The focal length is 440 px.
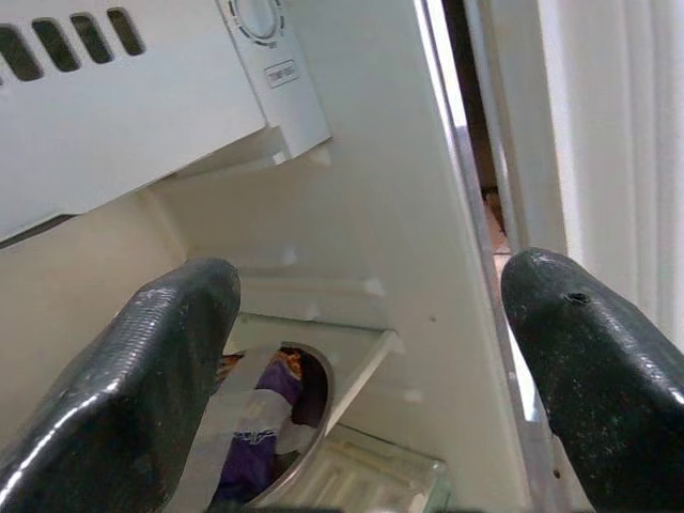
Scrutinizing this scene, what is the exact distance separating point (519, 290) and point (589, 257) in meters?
0.201

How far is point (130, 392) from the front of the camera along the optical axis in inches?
2.24

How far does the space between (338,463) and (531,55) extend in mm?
426

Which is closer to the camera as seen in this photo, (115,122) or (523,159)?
(115,122)

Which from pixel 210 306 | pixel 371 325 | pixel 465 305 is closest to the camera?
pixel 210 306

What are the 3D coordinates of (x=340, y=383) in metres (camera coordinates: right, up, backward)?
(-0.004, -0.103, -0.351)

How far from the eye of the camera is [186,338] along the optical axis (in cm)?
7.1

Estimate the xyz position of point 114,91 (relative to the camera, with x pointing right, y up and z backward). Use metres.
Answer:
(-0.108, 0.077, -0.201)

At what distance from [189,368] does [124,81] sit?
0.184 m

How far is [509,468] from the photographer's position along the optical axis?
40.3cm

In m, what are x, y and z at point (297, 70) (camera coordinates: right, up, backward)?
(-0.031, 0.121, -0.279)

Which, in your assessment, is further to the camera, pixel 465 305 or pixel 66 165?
pixel 465 305

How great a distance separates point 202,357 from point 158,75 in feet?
0.616

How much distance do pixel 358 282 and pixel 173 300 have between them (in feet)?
1.005

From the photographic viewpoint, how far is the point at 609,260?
0.253 metres

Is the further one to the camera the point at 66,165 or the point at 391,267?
the point at 391,267

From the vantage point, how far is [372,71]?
10.38 inches

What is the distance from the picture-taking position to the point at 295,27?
0.893ft

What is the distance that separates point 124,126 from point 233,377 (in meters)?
0.210

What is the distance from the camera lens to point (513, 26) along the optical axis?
212 millimetres

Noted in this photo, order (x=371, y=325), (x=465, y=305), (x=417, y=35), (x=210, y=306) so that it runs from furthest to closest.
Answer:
(x=371, y=325) > (x=465, y=305) > (x=417, y=35) > (x=210, y=306)

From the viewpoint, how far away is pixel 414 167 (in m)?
0.286

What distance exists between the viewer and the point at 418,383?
40.5 centimetres
